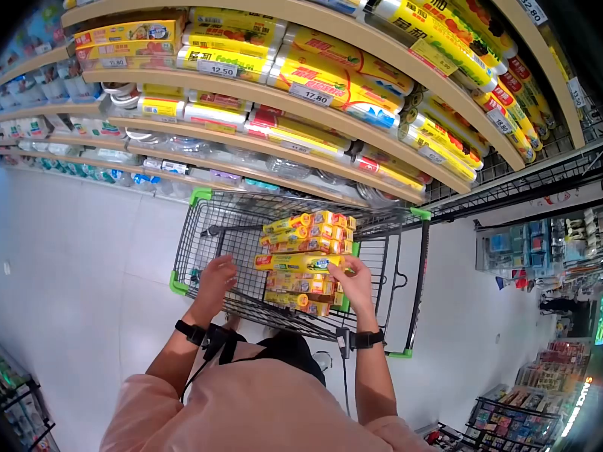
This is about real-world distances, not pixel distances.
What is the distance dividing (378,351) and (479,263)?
7.933 feet

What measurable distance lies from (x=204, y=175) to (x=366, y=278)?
942 mm

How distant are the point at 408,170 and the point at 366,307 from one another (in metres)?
0.53

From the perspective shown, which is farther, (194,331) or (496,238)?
(496,238)

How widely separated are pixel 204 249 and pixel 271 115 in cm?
63.9

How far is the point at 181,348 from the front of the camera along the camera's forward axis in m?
0.36

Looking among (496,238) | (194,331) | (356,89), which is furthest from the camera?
(496,238)

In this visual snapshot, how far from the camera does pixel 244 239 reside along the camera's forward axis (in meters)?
1.03

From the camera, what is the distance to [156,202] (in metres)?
1.55

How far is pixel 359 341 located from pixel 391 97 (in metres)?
0.55

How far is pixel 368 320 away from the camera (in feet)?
1.45

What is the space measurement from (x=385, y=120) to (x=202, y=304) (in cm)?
55.3

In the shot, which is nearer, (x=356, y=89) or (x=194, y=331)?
(x=194, y=331)

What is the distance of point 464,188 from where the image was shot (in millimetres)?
627

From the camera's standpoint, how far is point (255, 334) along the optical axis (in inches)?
54.35

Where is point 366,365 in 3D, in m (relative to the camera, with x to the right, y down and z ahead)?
(0.131, 0.282, 0.399)

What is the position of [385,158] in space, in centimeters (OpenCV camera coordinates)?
(27.2, -22.5, 70.8)

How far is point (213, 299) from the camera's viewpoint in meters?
0.43

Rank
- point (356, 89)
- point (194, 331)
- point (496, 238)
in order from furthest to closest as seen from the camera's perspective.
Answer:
1. point (496, 238)
2. point (356, 89)
3. point (194, 331)

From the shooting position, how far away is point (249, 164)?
876 millimetres

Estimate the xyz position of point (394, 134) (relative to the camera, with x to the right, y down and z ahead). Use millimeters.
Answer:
(233, -236, 529)

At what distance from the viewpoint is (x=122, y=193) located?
1210 millimetres
